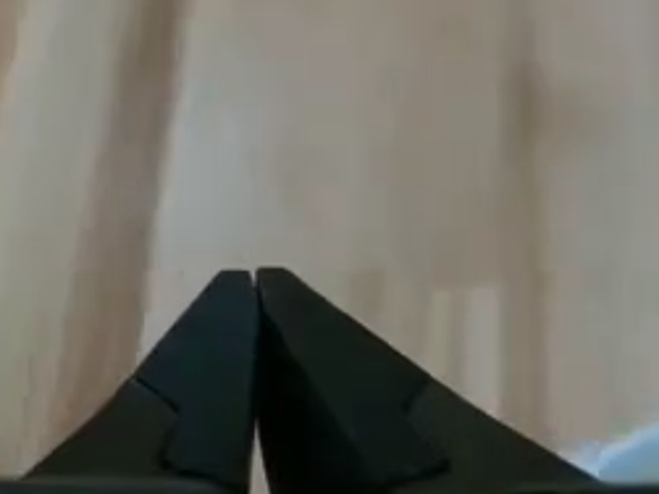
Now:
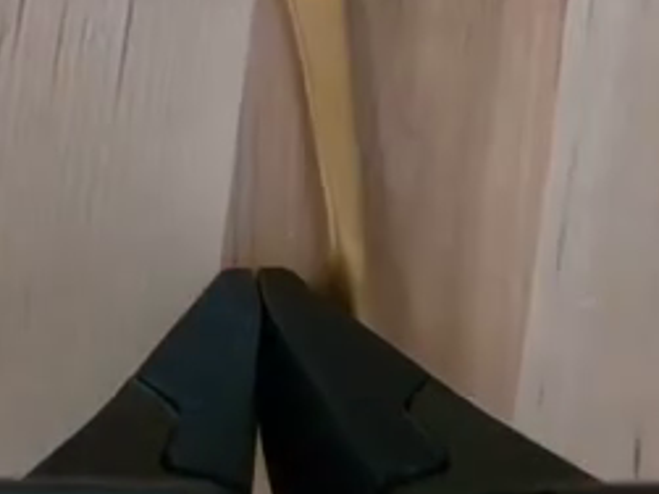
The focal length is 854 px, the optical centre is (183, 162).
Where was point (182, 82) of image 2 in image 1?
out of view
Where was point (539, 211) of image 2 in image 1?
out of view
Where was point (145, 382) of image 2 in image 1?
on the gripper
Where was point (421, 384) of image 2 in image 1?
on the gripper
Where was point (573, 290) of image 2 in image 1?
out of view
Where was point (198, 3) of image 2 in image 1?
out of view
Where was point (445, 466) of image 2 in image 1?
on the gripper
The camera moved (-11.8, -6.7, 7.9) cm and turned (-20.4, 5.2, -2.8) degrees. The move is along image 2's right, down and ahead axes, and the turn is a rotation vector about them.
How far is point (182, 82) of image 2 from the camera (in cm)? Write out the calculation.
Match in image 1: out of view, so can't triangulate
Depth by eye ≈ 10.6 cm
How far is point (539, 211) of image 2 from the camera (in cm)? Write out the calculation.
Match in image 1: out of view, so can't triangulate
Depth by eye ≈ 11.4 cm
